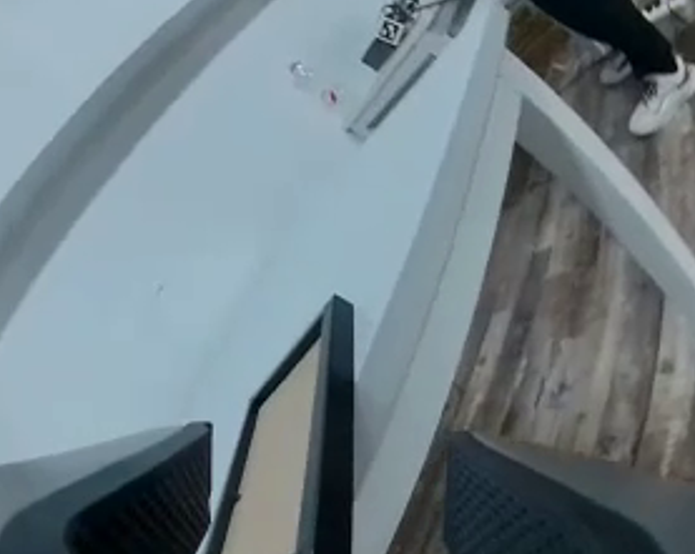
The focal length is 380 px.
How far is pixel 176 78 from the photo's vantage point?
113.7 cm

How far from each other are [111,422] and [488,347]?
3.711 ft

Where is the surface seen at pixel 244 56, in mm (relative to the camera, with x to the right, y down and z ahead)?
(-375, -812, 1238)

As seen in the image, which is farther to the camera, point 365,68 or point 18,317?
point 365,68

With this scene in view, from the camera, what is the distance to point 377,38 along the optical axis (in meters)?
1.108

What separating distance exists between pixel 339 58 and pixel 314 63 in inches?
4.65

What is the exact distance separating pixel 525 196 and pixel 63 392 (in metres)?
1.640

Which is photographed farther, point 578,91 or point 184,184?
point 578,91

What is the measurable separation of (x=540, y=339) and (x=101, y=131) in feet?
4.782

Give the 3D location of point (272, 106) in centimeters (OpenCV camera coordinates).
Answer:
(-26.3, -60.0, 124.2)

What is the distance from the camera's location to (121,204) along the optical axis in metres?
1.023

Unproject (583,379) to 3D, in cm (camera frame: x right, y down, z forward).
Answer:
(55.2, 24.5, 80.8)

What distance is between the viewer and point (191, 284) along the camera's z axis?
1.063 meters

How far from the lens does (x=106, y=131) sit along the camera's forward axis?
1.032 metres

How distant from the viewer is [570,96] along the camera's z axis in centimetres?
130.3

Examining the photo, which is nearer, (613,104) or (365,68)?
(613,104)

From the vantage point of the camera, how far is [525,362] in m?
0.995

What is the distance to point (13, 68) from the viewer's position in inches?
32.23

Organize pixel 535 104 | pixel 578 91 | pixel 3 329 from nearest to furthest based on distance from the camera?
pixel 535 104 → pixel 3 329 → pixel 578 91

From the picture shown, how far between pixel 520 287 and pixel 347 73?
101.6cm

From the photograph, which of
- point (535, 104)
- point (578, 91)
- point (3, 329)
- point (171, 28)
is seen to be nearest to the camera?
point (535, 104)

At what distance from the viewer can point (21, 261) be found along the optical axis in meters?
0.892

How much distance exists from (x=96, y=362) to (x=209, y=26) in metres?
1.238
